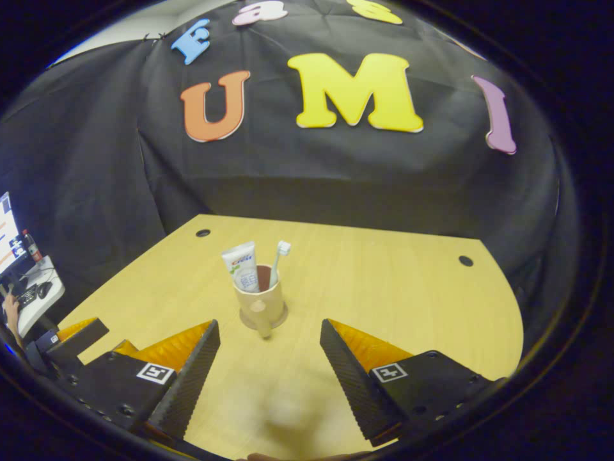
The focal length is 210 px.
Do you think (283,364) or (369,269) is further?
(369,269)

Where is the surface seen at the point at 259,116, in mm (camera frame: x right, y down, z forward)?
(-117, -363, 478)

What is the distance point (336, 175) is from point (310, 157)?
0.085m

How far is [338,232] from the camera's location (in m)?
0.575

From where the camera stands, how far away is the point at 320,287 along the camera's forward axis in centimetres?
37.1

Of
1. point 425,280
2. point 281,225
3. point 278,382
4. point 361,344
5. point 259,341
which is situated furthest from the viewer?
point 281,225

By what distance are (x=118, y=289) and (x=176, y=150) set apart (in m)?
0.557

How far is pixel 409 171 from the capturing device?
460 mm

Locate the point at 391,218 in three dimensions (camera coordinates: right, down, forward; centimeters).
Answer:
(24.2, -4.1, 55.1)

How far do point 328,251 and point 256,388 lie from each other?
1.203 ft

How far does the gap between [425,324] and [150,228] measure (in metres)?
0.924

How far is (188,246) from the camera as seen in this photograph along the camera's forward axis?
0.501 meters

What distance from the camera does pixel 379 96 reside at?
0.378m

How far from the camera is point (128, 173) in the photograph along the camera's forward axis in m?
0.523

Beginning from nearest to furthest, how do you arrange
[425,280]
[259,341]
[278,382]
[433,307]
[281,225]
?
[278,382]
[259,341]
[433,307]
[425,280]
[281,225]

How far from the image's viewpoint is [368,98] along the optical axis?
1.282 ft

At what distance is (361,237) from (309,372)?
16.17 inches

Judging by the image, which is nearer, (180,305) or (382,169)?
(180,305)

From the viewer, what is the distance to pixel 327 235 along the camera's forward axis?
0.560 metres

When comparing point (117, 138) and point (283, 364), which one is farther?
point (117, 138)

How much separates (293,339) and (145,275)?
1.283 ft

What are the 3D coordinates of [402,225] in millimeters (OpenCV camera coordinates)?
(282, -17, 555)

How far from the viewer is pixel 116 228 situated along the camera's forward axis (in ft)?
1.737
